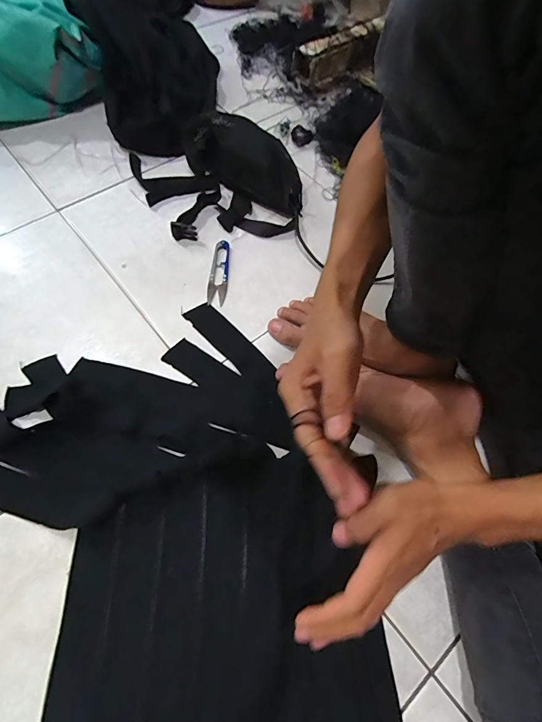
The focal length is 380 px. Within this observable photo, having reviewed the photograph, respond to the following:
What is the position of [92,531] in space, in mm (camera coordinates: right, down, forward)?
(-191, 182, 402)

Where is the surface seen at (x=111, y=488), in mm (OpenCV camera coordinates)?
(-178, 143, 419)

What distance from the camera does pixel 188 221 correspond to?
61.8cm

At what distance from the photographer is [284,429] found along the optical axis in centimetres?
45.5

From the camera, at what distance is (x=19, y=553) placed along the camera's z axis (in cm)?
39.5

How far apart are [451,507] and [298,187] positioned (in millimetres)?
525

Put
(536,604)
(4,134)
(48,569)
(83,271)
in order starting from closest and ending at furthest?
(536,604), (48,569), (83,271), (4,134)

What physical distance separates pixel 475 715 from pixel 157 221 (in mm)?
729

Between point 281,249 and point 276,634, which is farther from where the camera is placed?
point 281,249

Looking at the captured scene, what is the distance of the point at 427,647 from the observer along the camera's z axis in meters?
0.377

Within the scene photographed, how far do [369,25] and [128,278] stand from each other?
0.755m

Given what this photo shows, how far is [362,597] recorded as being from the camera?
288mm

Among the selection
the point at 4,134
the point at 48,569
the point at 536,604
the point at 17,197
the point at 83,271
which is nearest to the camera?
the point at 536,604

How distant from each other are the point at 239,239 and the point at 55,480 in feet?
1.395

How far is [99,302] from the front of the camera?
0.541 m

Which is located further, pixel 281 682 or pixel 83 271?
pixel 83 271

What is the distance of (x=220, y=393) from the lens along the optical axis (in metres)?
0.492

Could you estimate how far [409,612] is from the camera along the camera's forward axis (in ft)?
1.280

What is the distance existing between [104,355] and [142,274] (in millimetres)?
142

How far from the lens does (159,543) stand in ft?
1.315

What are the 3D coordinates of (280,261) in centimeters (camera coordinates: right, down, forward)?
(1.5, -15.9, 60.0)

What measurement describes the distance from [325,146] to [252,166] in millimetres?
182

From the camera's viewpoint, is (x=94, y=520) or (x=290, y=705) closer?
(x=290, y=705)
